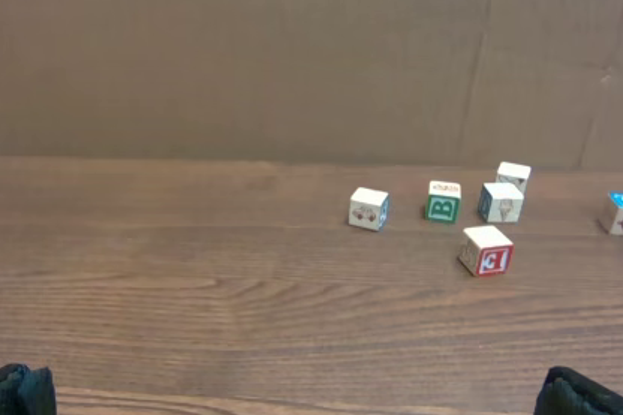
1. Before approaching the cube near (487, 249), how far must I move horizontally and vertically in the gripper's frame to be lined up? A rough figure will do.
Move 171 mm to the right and 123 mm down.
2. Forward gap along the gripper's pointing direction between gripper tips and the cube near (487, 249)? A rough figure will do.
Still 275 mm.
